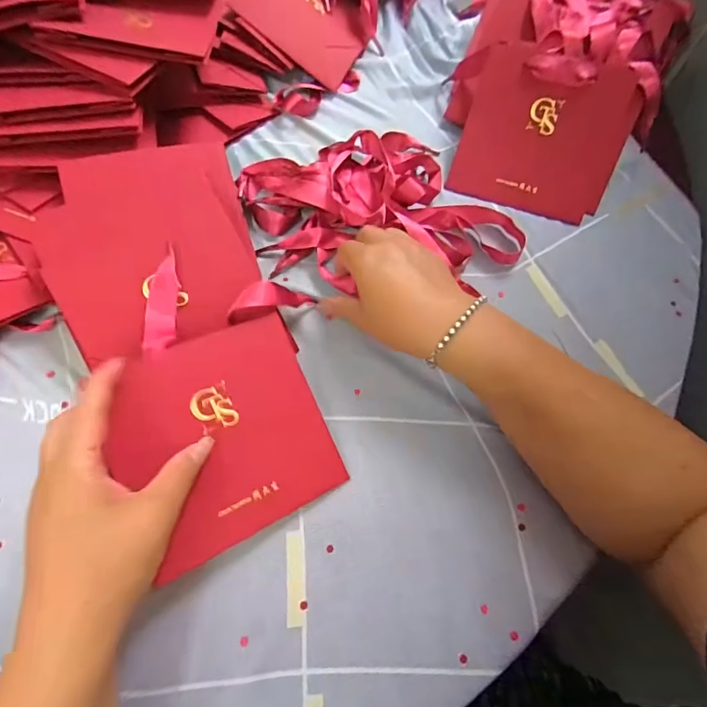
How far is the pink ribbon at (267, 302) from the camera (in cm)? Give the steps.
Edges: (228, 320), (314, 298)
Actual size ≈ 7.2 cm
Size in the image = √((314 − 228)² + (320 − 298)²) = 89 px
Focal length ≈ 420 px
Depth = focal length × actual size / size in the image = 420 × 7.2 / 89 = 34.0 cm
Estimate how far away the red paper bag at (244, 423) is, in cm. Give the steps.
Edges: (175, 345), (255, 534)
Actual size ≈ 14.3 cm
Size in the image = √((255 − 175)² + (534 − 345)²) = 205 px
Depth = focal length × actual size / size in the image = 420 × 14.3 / 205 = 29.3 cm
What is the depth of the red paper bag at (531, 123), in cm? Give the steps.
Edges: (467, 112), (620, 155)
Actual size ≈ 15.7 cm
Size in the image = √((620 − 467)² + (155 − 112)²) = 159 px
Depth = focal length × actual size / size in the image = 420 × 15.7 / 159 = 41.5 cm
